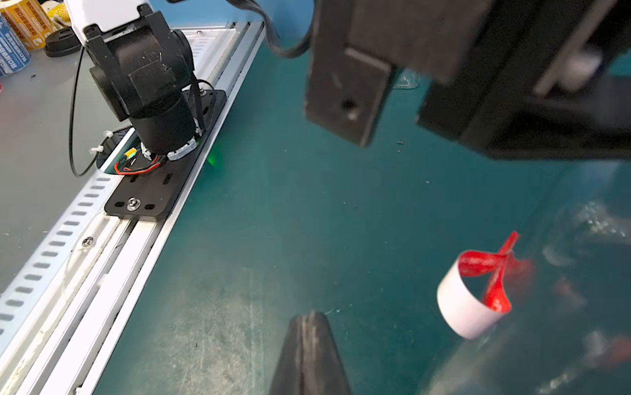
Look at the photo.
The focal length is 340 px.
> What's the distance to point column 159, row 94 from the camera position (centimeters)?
30.1
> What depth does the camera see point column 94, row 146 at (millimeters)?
429
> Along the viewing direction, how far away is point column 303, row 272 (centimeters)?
30.2
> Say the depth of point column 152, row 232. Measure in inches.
13.5
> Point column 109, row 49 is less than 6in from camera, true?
No
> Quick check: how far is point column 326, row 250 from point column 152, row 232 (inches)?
7.0
